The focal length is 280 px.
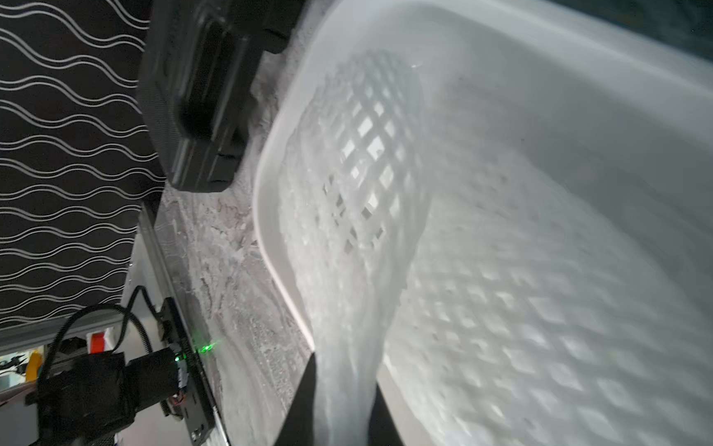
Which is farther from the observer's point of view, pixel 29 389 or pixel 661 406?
pixel 29 389

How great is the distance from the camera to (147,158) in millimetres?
467

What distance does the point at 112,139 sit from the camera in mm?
415

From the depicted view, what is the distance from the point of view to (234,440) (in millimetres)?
331

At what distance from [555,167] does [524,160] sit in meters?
0.013

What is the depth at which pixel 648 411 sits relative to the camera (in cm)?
11.9

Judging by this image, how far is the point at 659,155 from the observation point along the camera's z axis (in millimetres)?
113

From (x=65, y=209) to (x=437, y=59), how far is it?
60.1 centimetres

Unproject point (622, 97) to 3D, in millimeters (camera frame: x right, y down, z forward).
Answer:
(107, -48, 116)

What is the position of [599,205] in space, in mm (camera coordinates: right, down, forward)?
(103, -8, 125)

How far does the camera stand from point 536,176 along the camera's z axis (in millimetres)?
136

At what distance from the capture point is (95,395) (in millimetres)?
309

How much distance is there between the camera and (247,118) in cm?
28.6

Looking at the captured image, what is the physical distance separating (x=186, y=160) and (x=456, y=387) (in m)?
0.280

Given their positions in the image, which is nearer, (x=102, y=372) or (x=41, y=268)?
(x=102, y=372)

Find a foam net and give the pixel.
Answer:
(364, 161)

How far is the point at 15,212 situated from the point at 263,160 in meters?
0.499
